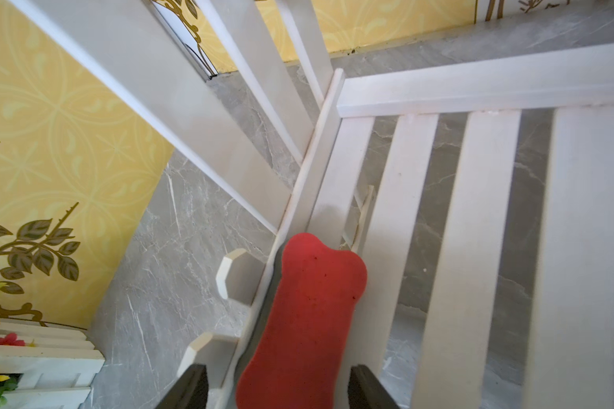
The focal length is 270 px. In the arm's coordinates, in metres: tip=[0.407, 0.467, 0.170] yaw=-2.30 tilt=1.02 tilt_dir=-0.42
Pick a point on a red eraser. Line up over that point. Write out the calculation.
Red eraser: pixel (286, 384)
Going straight down, the gripper lands at: (283, 379)
Offset right in the image ≈ 0.001 m
Offset up in the image ≈ -0.002 m
Image right, in the arm's axes = (cos(yaw), sin(yaw)) = (cos(-2.30), sin(-2.30)) = (-0.666, -0.746)
Image up, in the arm's axes = (-sin(yaw), cos(yaw)) = (0.746, -0.666)
Move = offset right · image right + offset up · image up = 0.001 · (-0.666, -0.746) + (-0.002) · (0.746, -0.666) = (-0.002, 0.001) m
Goal = tip + move = (0.407, 0.467) + (-0.002, 0.001) = (0.405, 0.468) m
Length of the move = √((-0.002)² + 0.001²) = 0.002 m
Lined up before moving (within 0.02 m)? 0.002 < 0.02, so yes
